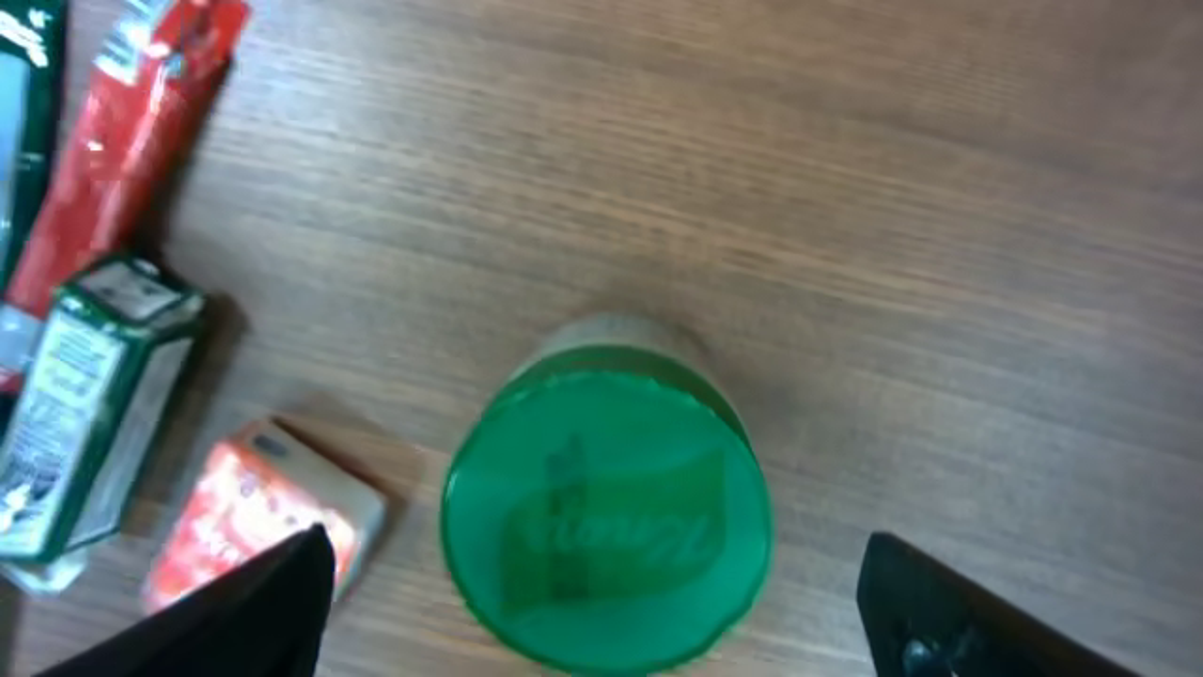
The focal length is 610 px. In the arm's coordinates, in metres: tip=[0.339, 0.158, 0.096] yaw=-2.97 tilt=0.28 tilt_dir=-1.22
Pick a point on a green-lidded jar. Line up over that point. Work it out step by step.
Green-lidded jar: pixel (606, 518)
Spot straight below the gripper: (599, 512)
Offset right in the picture ≈ 0.001 m
Offset up in the picture ≈ -0.001 m
Picture right, in the arm's axes = (cos(yaw), sin(yaw)) = (cos(-2.97), sin(-2.97)) = (-0.985, -0.171)
Picture up, in the arm's axes = (-sin(yaw), cos(yaw)) = (0.171, -0.985)
Move = offset right · picture right + offset up · picture up = 0.001 · (-0.985, -0.171) + (-0.001) · (0.171, -0.985) = (-0.001, 0.001) m
Target = tip + move = (0.339, 0.158) + (-0.001, 0.001) = (0.338, 0.159) m
Length of the move = √((-0.001)² + 0.001²) = 0.001 m
Lined up to begin with (within 0.02 m)? 0.001 < 0.02, so yes
